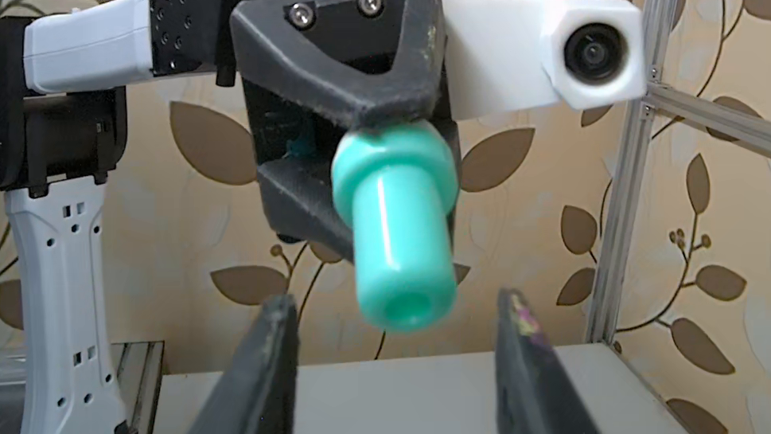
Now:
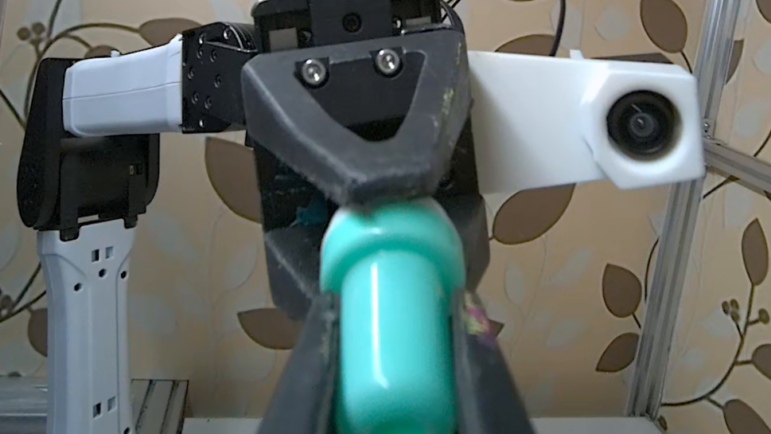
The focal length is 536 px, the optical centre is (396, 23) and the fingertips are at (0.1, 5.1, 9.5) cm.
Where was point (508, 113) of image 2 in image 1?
[475, 49]
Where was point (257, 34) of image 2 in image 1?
out of view
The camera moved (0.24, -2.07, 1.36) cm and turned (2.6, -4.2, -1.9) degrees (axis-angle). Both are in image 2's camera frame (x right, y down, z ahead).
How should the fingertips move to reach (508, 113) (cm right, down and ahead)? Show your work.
In image 1: (475, 49)
Lens distortion: small, but non-square pixels can throw off triangulation
Depth: about 19.6 cm
Right of the camera: about 4.1 cm
Down from the camera: about 3.1 cm
Offset = (right, down, depth) - fingertips = (4.1, 3.1, 19.6) - (0.1, 5.1, 9.5) = (4.0, -2.0, 10.1) cm
Would the fingertips close on that exact spot? no
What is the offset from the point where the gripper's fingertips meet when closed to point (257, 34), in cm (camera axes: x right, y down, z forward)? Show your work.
In image 1: out of view, so can't triangulate
Depth: about 19.5 cm
Right of the camera = (x - centre x) * depth / focal length = (257 - 396) * 19.5 / 536 = -5.1 cm
Down from the camera = (y - centre y) * depth / focal length = (34 - 23) * 19.5 / 536 = 0.4 cm
Offset = (right, down, depth) - fingertips = (-5.1, 0.4, 19.5) - (0.1, 5.1, 9.5) = (-5.2, -4.7, 10.0) cm
Would the fingertips close on that exact spot? no
